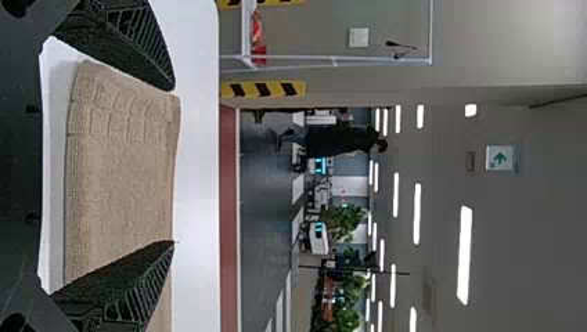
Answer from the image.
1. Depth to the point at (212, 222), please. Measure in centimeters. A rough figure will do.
59cm.
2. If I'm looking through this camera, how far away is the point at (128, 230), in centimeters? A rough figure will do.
34cm.
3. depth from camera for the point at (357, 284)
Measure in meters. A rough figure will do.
11.34m.
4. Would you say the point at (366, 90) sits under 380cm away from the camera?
Yes.
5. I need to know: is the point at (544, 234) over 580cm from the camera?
No.
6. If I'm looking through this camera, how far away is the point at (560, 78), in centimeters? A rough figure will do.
182cm.
